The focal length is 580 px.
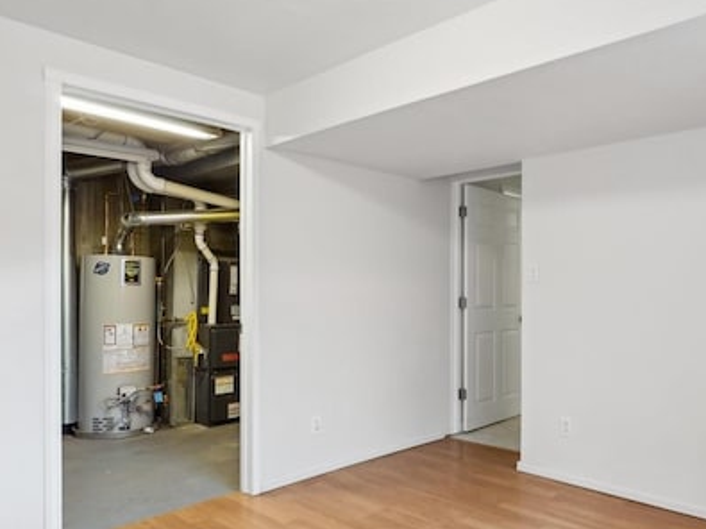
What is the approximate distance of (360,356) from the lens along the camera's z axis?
3992mm

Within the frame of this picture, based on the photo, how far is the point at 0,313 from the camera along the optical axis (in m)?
2.65

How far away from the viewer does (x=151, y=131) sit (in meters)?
4.60

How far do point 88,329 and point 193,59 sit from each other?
297 cm

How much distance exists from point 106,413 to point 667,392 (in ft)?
14.0

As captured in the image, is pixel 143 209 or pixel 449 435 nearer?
pixel 449 435

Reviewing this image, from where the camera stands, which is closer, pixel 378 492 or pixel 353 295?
pixel 378 492

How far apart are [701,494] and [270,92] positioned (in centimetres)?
326

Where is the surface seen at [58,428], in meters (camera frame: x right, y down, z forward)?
(-1.27, 0.72, 2.74)

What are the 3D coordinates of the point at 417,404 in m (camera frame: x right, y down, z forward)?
(0.50, 1.07, 4.36)

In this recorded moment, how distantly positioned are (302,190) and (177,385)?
2.74 metres

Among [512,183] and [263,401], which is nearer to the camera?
[263,401]

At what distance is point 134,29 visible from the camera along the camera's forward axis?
8.97ft

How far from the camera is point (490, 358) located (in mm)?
4844

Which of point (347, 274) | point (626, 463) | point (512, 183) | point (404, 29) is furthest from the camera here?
point (512, 183)

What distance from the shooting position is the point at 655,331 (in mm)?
2983

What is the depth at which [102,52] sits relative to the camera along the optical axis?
117 inches

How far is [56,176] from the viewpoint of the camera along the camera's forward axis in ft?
9.27

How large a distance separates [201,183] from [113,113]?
2706 millimetres

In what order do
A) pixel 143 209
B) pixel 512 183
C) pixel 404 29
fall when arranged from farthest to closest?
pixel 143 209
pixel 512 183
pixel 404 29

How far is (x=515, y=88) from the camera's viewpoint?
2.35 metres

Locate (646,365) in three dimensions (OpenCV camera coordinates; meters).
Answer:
(1.64, 0.57, 3.01)

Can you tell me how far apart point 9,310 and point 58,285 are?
0.20 meters
